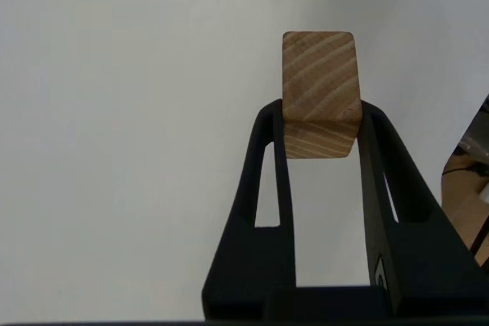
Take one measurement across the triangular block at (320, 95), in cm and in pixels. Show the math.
True size ≈ 2.6 cm
Opposite edges: (282, 95), (360, 95)
Size in pixels = 360 - 282 = 78 px
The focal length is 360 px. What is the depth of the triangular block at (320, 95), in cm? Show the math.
Distance = focal length × true size / size in pixels = 360 × 2.6 / 78 = 12.0 cm
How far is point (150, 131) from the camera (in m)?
0.32
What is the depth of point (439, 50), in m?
0.30
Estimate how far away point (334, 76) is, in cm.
12.3
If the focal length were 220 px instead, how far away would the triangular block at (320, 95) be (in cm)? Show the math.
Distance = focal length × true size / size in pixels = 220 × 2.6 / 78 = 7.3 cm
